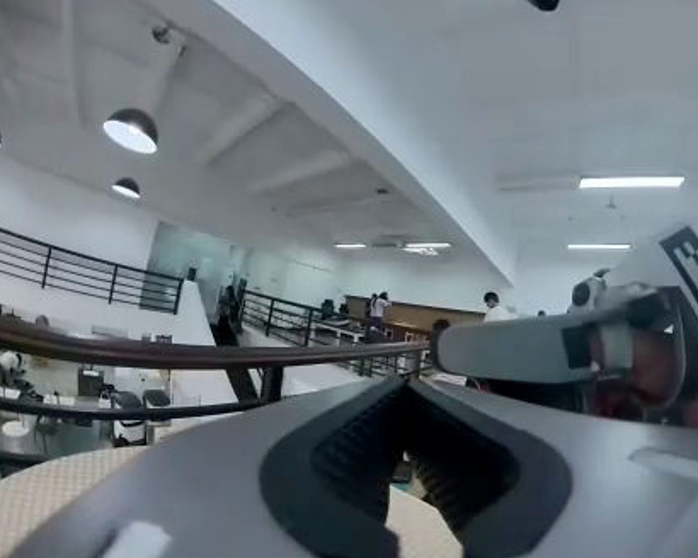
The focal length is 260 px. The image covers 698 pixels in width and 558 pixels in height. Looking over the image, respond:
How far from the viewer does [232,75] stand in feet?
9.96

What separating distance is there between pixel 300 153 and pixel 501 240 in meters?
4.28

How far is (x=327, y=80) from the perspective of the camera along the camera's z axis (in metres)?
1.11

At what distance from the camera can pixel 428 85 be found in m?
1.98

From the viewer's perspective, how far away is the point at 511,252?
17.423 ft

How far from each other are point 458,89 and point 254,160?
14.802 ft

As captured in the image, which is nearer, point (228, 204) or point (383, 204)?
point (383, 204)

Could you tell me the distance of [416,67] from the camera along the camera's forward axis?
73.23 inches

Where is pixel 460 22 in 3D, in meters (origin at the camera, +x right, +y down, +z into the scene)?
(0.952, -2.503, 1.622)

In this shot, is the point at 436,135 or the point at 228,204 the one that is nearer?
the point at 436,135

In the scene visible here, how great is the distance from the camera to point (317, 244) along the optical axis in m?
8.76

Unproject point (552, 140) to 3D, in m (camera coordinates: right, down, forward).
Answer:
(2.831, -1.986, 2.590)

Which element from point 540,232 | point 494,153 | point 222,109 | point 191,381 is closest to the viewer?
point 494,153

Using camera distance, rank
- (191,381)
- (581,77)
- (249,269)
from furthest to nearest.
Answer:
(249,269)
(191,381)
(581,77)

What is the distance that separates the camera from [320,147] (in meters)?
4.32

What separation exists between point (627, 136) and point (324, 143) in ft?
15.91

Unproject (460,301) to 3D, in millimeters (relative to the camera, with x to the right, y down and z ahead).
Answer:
(3058, 684, 6638)

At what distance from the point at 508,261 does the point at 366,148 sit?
4783 mm

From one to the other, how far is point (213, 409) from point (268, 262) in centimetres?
735.3

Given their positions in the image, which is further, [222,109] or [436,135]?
[222,109]

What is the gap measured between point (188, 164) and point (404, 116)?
6356 millimetres

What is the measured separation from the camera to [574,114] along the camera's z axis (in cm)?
204.9

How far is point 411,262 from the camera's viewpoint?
762.3 centimetres
